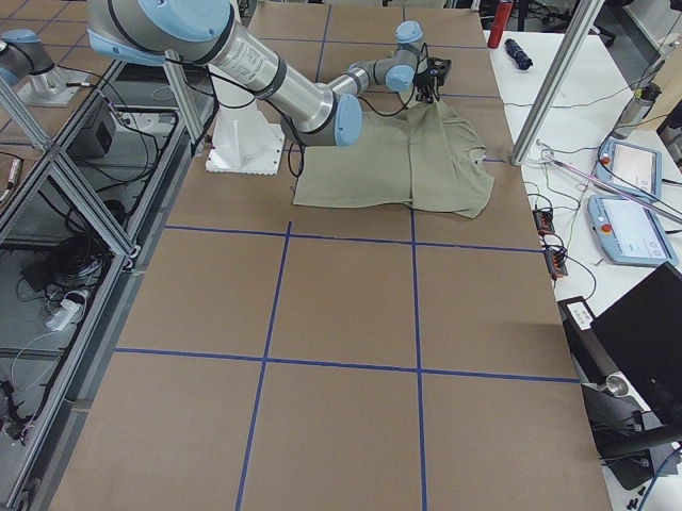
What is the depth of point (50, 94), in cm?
169.3
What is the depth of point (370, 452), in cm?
89.6
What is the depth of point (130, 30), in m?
0.60
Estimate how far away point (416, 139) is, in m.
1.49
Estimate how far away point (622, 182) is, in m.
1.49
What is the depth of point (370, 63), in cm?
121.0
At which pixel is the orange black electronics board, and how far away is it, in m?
(544, 220), 1.374 m
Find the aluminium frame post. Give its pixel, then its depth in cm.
(581, 23), 103.0 cm
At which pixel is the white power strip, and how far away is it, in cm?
(68, 309), 184.6 cm
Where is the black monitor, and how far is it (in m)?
(643, 333), 0.865 m
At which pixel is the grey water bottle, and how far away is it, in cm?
(644, 98), 154.7 cm
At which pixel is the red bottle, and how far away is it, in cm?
(501, 16), 197.8 cm
